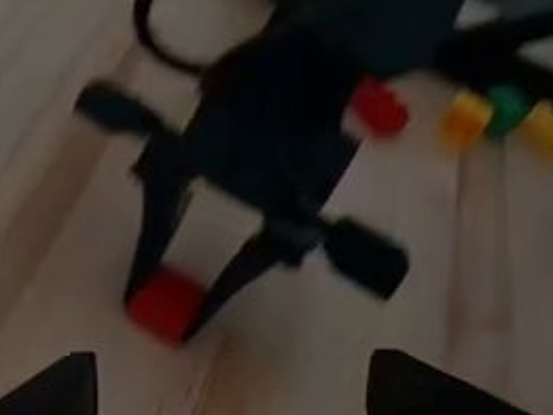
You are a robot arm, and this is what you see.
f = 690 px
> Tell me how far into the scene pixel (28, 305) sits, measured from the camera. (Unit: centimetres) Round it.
35 cm
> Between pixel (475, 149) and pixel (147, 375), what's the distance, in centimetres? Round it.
39 cm
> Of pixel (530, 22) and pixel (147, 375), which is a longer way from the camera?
Pixel (530, 22)
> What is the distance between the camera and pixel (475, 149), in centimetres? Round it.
62 cm
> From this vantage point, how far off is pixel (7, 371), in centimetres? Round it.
32 cm
